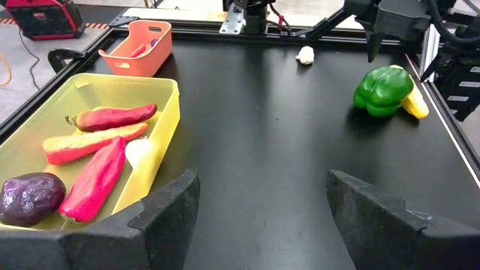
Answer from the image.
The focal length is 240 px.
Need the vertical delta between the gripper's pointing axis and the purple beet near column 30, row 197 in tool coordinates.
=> You need 10.2 cm down.
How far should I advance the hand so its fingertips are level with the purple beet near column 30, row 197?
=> The purple beet near column 30, row 197: 13.5 cm.
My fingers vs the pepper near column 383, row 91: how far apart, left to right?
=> 21.3 cm to the right, more or less.
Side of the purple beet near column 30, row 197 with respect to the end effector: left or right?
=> It's left for the purple beet near column 30, row 197.
